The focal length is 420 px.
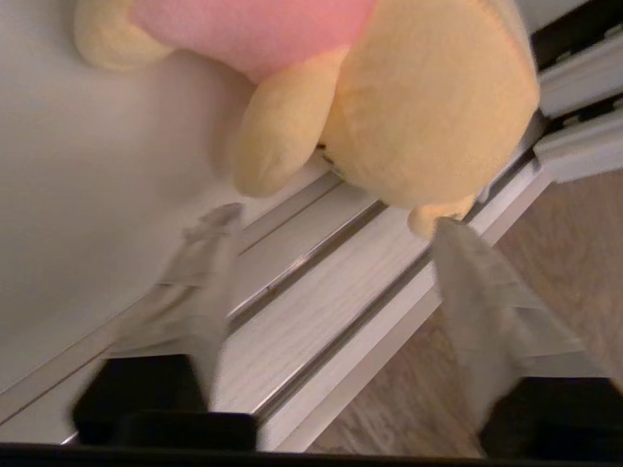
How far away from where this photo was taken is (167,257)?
6.32 inches

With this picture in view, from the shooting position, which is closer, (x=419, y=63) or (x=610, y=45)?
(x=419, y=63)

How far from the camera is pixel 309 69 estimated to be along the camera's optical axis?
0.134 meters

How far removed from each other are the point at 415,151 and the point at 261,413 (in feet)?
0.396

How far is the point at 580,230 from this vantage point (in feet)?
1.432

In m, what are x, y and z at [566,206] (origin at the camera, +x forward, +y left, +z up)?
(0.432, -0.258, 0.027)

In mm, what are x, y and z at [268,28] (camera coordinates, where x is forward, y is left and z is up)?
(125, 13, 61)

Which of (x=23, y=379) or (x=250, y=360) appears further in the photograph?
(x=250, y=360)

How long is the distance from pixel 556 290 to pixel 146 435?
41.8 cm

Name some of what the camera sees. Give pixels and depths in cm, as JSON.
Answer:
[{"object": "cream-yellow plush toy", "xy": [403, 96], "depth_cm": 14.4}, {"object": "off-white shelf", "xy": [13, 194], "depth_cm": 13.6}]

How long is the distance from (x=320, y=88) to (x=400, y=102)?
0.029 m

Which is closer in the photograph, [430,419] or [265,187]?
[265,187]

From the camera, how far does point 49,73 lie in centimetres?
14.7

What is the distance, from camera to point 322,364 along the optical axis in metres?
0.191

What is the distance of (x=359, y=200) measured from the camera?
0.709 ft

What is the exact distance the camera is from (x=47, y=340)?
0.136 meters

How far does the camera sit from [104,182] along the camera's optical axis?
15.2 centimetres

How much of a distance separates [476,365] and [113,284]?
0.122 m
